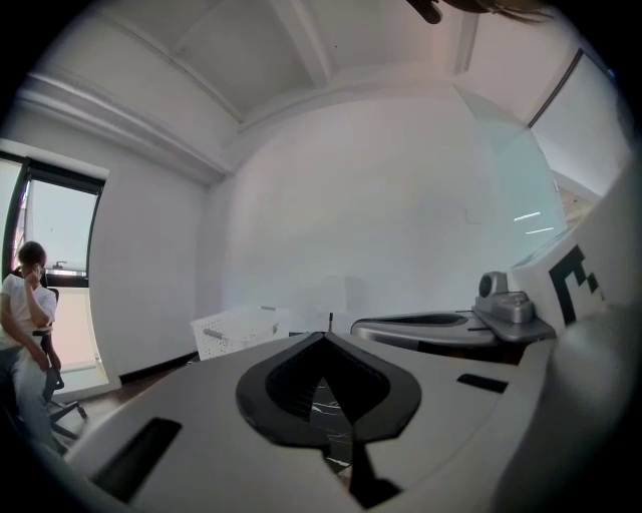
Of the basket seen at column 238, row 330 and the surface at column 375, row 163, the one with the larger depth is the surface at column 375, row 163.
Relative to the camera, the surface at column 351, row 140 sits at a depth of 898mm.
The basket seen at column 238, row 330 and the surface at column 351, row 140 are 1347mm apart.
